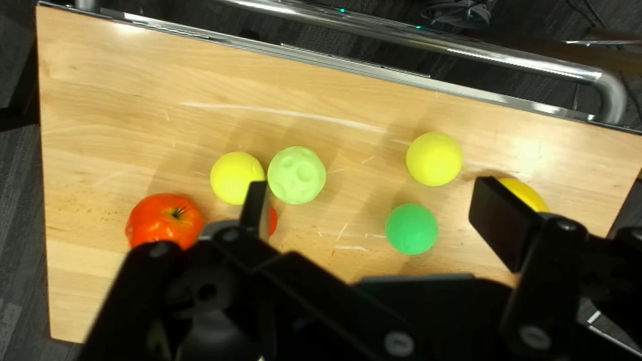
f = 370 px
I'm curious how wide the green ball at pixel (x=412, y=228) is. Answer in millimetres.
A grasp on the green ball at pixel (x=412, y=228) requires a jaw opening of about 59 millimetres.
To grasp the dimpled yellow-green ball at pixel (x=297, y=175), what opening width is needed (millimetres)?
The physical width of the dimpled yellow-green ball at pixel (x=297, y=175) comes out to 64 millimetres.
Tell me the distance between the green ball at pixel (x=412, y=228) and the dimpled yellow-green ball at pixel (x=297, y=175). Answer in millimetres.
The Euclidean distance from the green ball at pixel (x=412, y=228) to the dimpled yellow-green ball at pixel (x=297, y=175) measures 142 millimetres.
